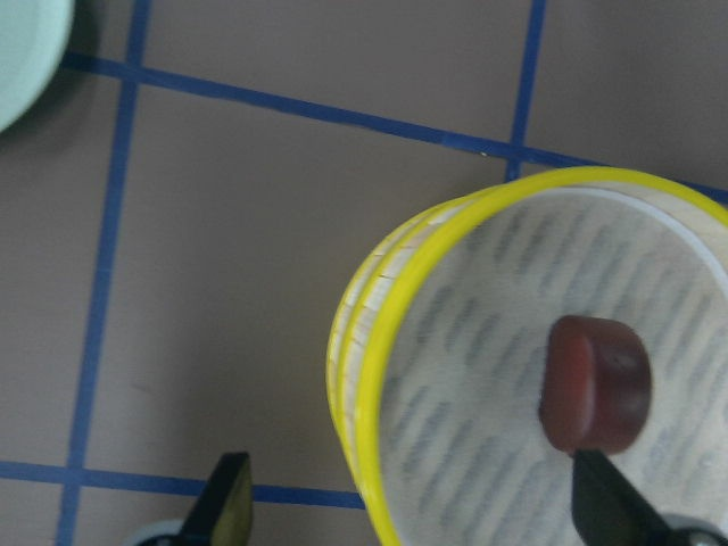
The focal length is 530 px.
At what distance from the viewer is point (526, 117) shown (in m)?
0.35

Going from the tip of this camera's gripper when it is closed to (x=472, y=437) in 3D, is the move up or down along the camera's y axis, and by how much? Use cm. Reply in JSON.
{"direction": "down", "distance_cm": 2.0}

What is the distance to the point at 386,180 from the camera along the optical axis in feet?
1.11

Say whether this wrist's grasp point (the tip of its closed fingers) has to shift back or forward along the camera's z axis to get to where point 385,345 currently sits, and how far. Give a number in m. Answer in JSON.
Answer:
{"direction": "forward", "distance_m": 0.055}

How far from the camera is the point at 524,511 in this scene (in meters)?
0.26

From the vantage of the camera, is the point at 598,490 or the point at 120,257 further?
the point at 120,257

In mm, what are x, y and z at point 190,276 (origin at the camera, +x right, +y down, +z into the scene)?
(-108, 3, 319)

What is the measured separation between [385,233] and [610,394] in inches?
6.49

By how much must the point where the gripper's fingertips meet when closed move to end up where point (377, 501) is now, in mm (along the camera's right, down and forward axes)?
(-8, 37, 59)

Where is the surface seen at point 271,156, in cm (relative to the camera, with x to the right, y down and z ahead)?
(-6.1, -7.2, 32.7)

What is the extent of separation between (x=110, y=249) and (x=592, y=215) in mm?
268

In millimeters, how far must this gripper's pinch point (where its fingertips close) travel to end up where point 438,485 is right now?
96

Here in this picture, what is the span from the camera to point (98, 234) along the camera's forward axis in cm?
31.0

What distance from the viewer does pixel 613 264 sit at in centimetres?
26.5

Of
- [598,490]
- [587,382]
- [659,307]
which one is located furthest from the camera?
[659,307]

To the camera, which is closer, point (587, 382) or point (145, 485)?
point (587, 382)

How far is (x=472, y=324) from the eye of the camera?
9.91 inches

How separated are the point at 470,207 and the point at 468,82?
160mm

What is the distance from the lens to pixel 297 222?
330mm

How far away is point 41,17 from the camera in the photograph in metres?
0.29

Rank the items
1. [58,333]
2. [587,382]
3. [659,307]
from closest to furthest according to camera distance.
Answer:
[587,382], [659,307], [58,333]

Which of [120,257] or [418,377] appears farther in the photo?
[120,257]

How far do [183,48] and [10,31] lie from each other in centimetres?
9.4

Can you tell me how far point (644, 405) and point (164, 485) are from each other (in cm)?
26.7

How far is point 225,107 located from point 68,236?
120 mm

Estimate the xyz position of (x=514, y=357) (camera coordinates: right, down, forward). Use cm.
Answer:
(7.1, 4.2, 25.6)

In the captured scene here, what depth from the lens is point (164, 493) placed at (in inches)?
12.43
